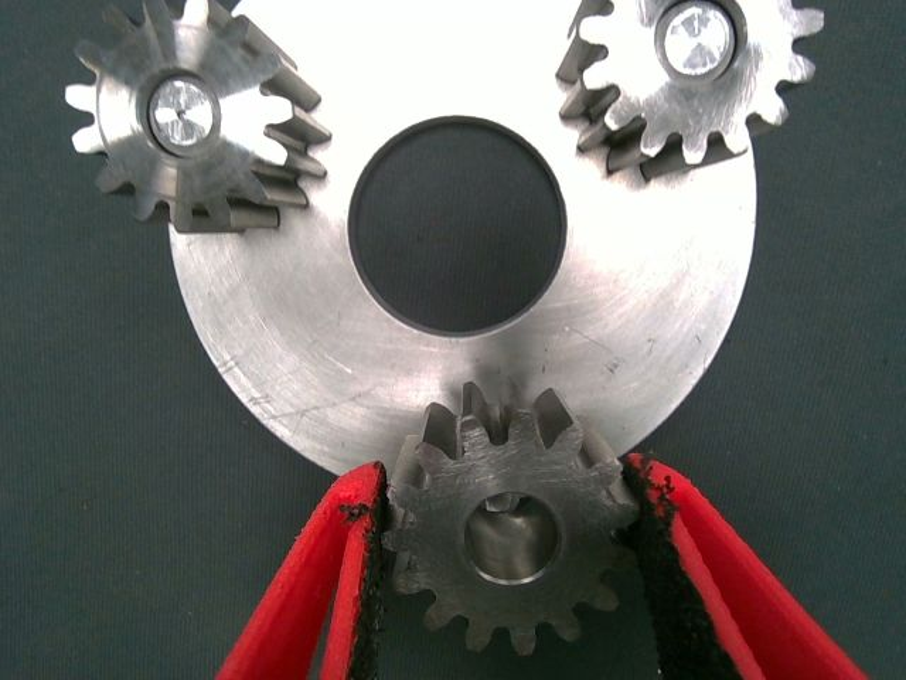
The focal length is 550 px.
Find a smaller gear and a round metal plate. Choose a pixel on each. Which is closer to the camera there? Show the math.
Smaller gear: at (514, 478), depth ≈ 8.4 cm
Round metal plate: at (627, 326), depth ≈ 13.0 cm
Comparison: 8.4 < 13.0
Answer: smaller gear
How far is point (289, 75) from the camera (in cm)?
10.2
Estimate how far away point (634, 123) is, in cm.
10.0
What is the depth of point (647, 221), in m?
0.12
